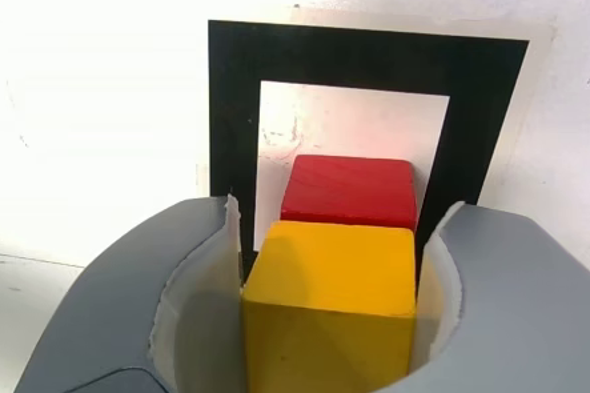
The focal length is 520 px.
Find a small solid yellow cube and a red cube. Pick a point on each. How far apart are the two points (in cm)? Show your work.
Small solid yellow cube: at (328, 309), depth ≈ 11.5 cm
Red cube: at (349, 188), depth ≈ 16.3 cm
Difference across the image ≈ 3.6 cm
Depth difference = 16.3 - 11.5 = 4.8 cm
Distance = sqrt(difference across the image^2 + depth difference^2) = sqrt(3.6^2 + 4.8^2) = 6.0 cm
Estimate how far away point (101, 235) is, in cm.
22.7
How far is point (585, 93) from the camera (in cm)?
15.6
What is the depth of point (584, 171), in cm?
16.9
